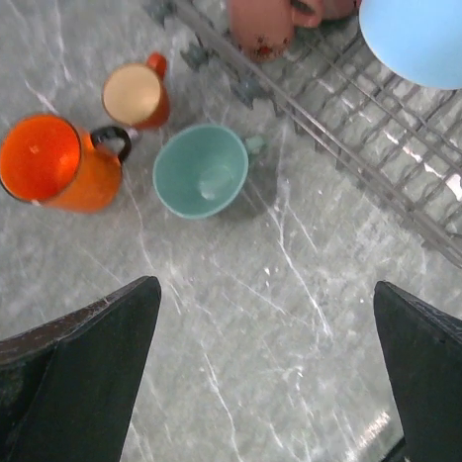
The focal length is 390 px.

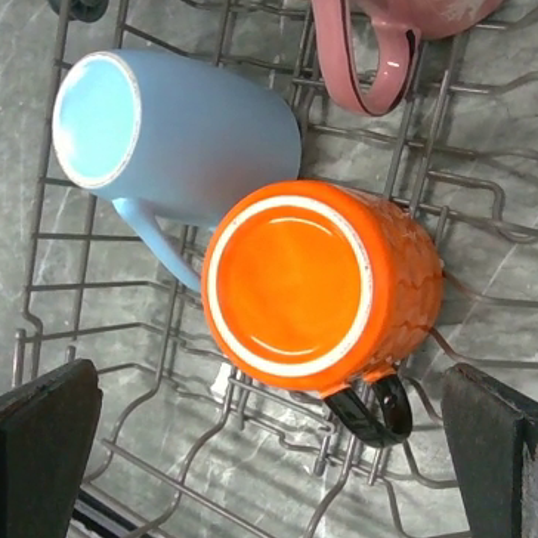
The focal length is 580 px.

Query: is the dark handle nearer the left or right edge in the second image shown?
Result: right
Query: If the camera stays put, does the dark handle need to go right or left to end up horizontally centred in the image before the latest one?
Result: right
